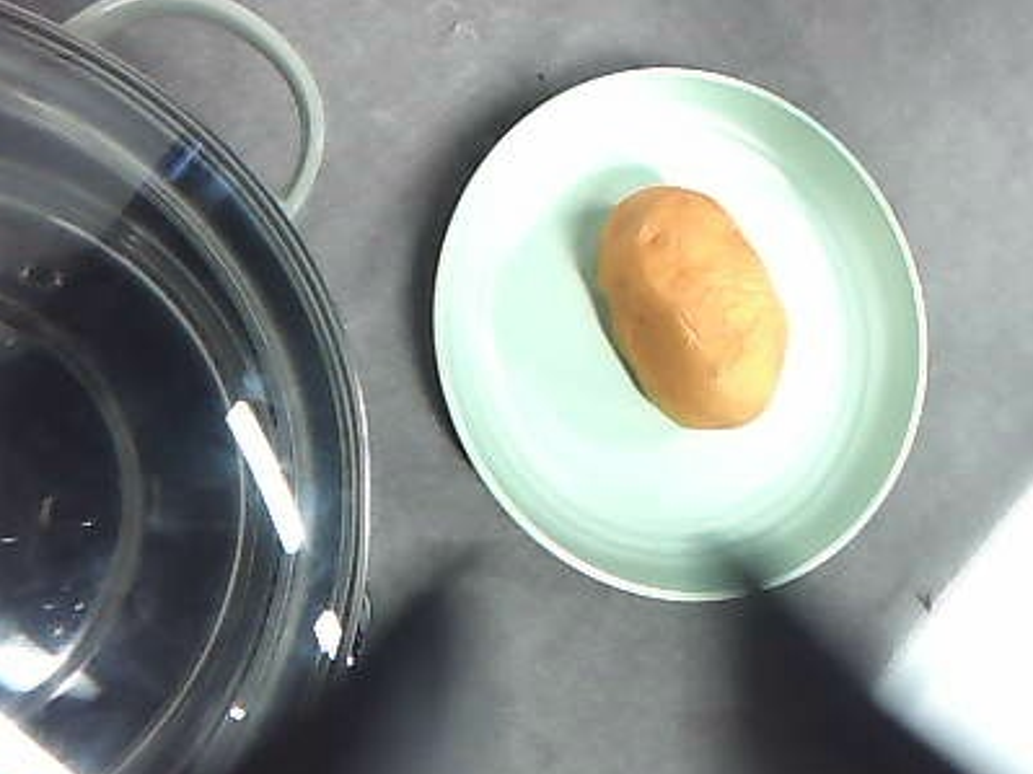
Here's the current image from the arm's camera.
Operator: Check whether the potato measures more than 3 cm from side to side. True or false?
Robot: True.
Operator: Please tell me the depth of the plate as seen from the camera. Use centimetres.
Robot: About 44 cm.
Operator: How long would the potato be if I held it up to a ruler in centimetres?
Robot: About 9 cm.
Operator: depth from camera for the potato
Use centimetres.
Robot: About 41 cm.
